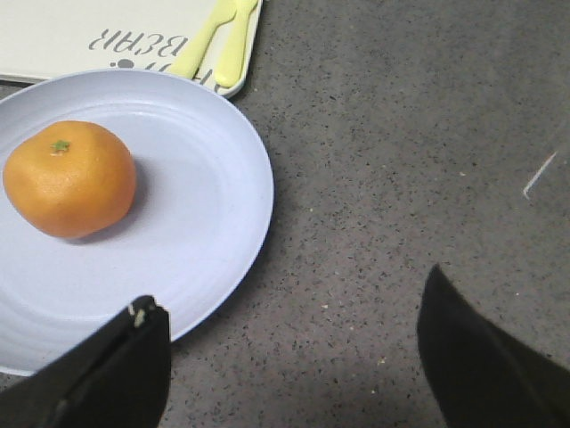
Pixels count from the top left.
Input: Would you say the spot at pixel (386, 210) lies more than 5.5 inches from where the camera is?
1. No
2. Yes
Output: 2
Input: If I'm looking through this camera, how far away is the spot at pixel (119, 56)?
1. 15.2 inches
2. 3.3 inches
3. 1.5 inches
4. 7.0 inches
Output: 1
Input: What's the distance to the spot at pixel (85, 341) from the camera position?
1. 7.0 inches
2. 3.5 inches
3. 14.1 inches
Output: 2
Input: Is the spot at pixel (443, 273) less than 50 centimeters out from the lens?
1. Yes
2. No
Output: 1
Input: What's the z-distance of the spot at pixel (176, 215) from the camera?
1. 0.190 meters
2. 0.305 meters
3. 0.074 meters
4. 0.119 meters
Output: 2
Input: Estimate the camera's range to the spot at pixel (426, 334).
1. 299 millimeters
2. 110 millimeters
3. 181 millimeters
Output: 2
